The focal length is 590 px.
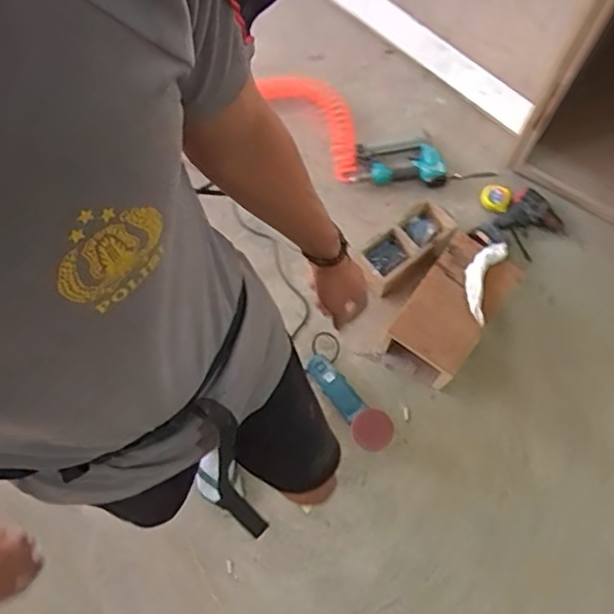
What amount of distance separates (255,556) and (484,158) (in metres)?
1.352

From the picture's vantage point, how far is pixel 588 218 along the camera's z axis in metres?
1.752

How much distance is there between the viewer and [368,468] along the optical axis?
148.3 centimetres

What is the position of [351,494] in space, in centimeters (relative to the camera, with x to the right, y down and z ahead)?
(11.1, 47.0, 148.3)

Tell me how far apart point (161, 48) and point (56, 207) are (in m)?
0.076

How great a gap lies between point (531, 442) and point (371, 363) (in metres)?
0.453

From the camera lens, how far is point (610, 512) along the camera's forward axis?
146.2 cm

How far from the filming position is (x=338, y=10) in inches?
80.53

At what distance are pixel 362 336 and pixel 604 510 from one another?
2.414ft

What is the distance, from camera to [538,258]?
5.666ft

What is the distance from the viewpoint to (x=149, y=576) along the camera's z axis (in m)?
1.448

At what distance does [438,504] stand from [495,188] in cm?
92.8

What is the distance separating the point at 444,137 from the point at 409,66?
0.273 metres

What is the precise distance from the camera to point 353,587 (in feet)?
4.756

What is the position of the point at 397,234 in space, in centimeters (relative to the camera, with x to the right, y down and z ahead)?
(24.7, -20.0, 162.7)

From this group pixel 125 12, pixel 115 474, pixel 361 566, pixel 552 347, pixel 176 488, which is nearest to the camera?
pixel 125 12

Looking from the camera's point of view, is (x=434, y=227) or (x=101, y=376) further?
(x=434, y=227)

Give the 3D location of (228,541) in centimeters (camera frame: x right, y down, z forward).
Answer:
(-19.4, 58.3, 147.3)

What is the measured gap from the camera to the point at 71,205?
0.233 meters

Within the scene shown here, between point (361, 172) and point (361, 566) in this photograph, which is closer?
point (361, 566)

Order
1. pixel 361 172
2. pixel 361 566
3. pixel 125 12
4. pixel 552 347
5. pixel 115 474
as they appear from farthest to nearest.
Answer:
1. pixel 361 172
2. pixel 552 347
3. pixel 361 566
4. pixel 115 474
5. pixel 125 12

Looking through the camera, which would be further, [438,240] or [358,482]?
[438,240]

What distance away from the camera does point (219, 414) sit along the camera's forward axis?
1.761 ft
